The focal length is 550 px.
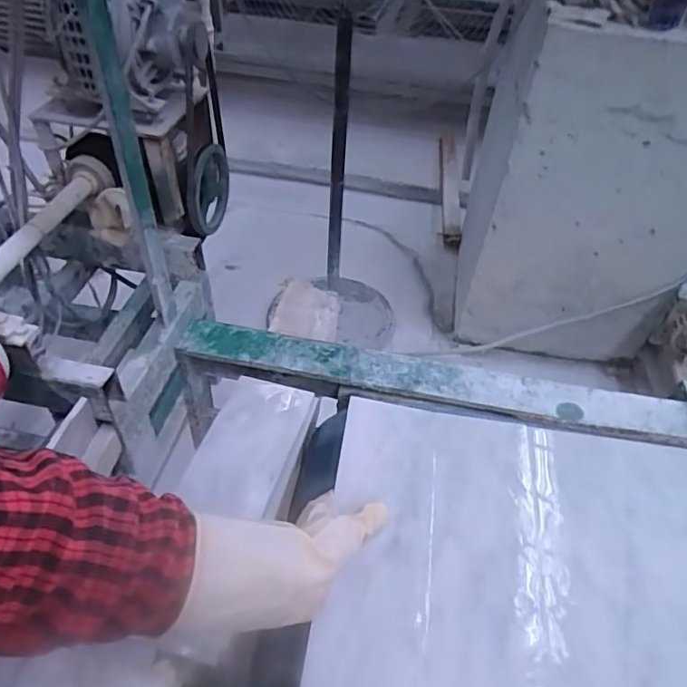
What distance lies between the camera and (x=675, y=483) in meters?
0.585

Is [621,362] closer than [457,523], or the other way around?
[457,523]

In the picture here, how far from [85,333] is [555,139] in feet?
4.263

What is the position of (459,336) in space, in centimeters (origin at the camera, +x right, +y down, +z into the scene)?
(36.0, -2.3, 171.7)

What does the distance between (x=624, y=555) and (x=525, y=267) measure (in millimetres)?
1099

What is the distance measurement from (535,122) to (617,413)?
31.07 inches

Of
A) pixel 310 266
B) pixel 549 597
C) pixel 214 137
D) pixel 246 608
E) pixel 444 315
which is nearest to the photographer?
pixel 246 608

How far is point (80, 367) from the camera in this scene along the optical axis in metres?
1.006

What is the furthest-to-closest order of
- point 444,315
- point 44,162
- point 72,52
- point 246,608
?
point 444,315 → point 44,162 → point 72,52 → point 246,608

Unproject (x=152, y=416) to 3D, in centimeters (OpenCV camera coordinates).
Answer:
(-42.7, 16.2, 123.9)

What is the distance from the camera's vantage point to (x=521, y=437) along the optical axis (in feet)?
2.008

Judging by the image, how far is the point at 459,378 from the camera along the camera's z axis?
2.342ft

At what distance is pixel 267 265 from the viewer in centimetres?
205.9

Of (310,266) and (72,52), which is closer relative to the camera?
(72,52)

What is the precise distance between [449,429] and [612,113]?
0.940 meters

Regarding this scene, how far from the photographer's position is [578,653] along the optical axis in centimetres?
47.2

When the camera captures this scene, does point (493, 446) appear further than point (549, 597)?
Yes

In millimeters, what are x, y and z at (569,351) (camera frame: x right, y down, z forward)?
(689, 22, 1674)

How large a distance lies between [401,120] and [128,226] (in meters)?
1.772

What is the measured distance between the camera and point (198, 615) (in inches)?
14.78

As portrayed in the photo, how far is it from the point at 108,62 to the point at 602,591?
935mm

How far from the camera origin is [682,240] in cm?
135.7

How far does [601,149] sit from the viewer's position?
1.245 meters
